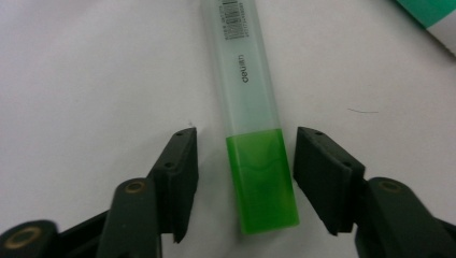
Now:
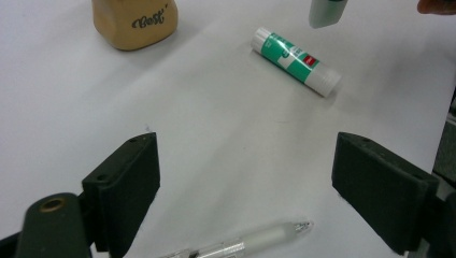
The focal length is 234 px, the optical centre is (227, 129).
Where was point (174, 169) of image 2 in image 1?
hidden
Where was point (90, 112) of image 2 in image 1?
[16, 68]
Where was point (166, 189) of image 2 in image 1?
hidden
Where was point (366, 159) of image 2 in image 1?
on the gripper
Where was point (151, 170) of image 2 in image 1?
on the gripper
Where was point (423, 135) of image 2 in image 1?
out of view
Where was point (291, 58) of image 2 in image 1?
out of view
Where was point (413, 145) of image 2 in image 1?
out of view
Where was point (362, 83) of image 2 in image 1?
out of view
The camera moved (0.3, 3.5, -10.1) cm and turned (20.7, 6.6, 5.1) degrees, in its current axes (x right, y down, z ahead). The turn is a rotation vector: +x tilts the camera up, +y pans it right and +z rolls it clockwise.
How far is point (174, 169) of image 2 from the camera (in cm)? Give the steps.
Same point in image 1: hidden, so can't triangulate
Estimated depth ≈ 18.7 cm
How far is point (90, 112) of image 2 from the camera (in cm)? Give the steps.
Same point in image 1: (16, 68)
Lens distortion: small
With the camera's turn undone = (16, 68) rotated by (-20.7, -6.6, -5.1) degrees = (-36, 174)
Parallax in x = -36 - 90 = -126 px
Pixels from centre = -36 - 227 = -263 px
Depth = (focal length × move right - pixels from centre × move ahead) / parallax = (234 × 0.3 - (-263) × (-10.1)) / (-126) = (70.2 - 2656.3) / (-126) = -2586.1 / (-126) = 20.5 cm
